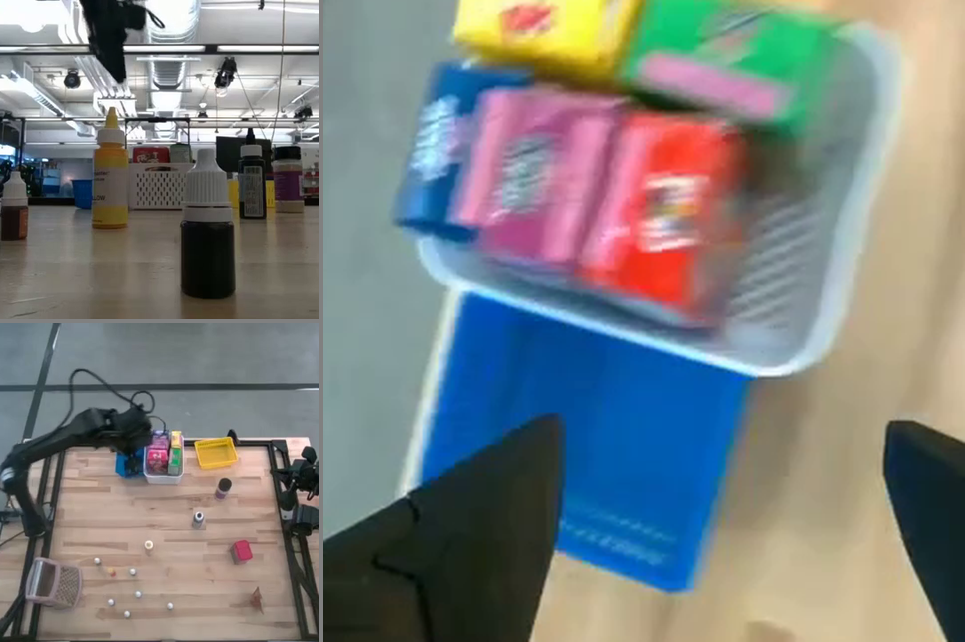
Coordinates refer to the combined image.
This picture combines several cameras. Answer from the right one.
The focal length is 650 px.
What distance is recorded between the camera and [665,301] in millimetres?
237

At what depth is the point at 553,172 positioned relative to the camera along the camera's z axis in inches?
9.80

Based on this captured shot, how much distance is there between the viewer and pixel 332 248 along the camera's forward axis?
56.62 inches

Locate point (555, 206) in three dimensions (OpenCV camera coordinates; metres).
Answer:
(-0.034, -0.044, 0.248)

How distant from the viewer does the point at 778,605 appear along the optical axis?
33.7 cm

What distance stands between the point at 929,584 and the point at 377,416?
1.432 metres

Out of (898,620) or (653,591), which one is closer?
(898,620)

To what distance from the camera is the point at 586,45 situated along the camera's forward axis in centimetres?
24.7

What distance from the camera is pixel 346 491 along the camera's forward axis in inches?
54.91

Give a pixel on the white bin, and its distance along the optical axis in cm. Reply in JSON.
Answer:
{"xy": [833, 308], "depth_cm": 25.7}

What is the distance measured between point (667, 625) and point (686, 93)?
27.7 cm

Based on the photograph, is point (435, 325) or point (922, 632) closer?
point (922, 632)

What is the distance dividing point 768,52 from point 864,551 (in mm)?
246

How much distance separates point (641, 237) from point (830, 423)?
16.2 centimetres

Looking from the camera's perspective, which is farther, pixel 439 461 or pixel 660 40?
pixel 439 461

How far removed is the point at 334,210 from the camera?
1442 millimetres

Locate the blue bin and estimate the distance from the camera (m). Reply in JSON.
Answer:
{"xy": [583, 435], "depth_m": 0.370}

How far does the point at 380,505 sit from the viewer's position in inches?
53.72

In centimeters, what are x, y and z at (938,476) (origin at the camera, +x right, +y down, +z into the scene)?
(4.0, 2.1, 8.6)
